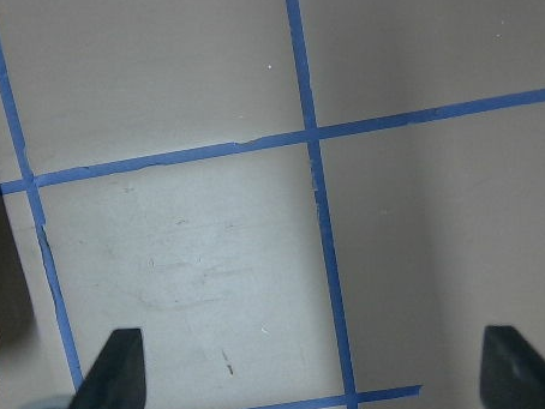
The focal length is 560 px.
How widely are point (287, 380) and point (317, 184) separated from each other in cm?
17.6

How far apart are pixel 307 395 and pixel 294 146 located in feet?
0.718

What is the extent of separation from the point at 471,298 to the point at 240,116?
245 mm

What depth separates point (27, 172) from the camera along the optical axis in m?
0.462

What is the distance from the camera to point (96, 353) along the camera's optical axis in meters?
0.492

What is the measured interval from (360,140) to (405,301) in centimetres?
14.2

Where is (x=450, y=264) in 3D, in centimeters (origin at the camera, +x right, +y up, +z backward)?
(14.9, -5.0, -46.9)

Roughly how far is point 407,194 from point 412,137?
0.154 feet

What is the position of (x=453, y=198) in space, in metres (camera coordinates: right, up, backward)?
(0.147, 0.005, -0.458)

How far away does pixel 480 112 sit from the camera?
444 mm

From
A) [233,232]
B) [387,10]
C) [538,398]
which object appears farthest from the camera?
[233,232]

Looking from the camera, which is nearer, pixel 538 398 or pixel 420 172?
pixel 538 398

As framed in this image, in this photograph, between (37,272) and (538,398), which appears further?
(37,272)

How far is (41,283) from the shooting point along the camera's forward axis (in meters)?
0.480

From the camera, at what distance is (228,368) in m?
0.492

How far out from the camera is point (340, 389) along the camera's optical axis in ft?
1.617

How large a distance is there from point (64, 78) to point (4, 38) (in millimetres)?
55

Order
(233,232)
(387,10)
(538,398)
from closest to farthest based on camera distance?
(538,398) → (387,10) → (233,232)

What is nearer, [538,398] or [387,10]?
[538,398]

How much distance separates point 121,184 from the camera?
462 millimetres

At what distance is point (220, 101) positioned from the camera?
0.448 m

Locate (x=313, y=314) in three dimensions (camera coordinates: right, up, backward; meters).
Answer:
(0.035, -0.094, -0.480)

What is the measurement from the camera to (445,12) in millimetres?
430
